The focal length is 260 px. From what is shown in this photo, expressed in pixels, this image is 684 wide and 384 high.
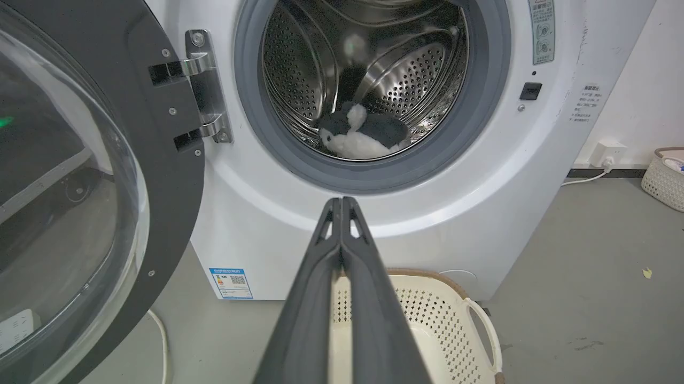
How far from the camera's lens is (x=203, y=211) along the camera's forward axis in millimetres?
424

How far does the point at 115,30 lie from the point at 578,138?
1.760 ft

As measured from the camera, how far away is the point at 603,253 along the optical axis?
0.708 metres

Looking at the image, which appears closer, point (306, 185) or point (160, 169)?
point (160, 169)

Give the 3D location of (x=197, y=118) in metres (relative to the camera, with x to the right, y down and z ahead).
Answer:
(-0.165, -0.079, 0.302)

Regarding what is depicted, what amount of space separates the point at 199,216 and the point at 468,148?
43.8 centimetres

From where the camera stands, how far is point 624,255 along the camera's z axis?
0.699m

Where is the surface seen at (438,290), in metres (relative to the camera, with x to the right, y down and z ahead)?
(0.189, 0.200, 0.490)

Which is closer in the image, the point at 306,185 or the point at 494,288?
the point at 306,185

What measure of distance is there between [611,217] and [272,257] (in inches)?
42.52

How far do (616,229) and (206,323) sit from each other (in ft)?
3.936

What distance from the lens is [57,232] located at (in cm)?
24.1

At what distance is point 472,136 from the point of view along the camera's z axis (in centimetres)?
36.5

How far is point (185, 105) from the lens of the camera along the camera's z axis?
28.5 centimetres

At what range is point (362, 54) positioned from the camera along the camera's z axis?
0.643m

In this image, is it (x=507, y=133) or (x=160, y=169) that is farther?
(x=507, y=133)

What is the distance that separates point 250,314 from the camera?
22.57 inches

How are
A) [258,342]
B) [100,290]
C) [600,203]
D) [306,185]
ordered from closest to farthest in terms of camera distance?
[100,290] → [306,185] → [258,342] → [600,203]

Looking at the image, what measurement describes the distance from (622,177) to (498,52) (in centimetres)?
121.6

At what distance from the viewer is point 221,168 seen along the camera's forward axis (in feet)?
1.267

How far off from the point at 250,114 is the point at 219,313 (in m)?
0.468

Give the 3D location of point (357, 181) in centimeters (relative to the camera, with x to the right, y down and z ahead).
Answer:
(3.0, -0.7, 41.6)

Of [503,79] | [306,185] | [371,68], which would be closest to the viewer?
[503,79]
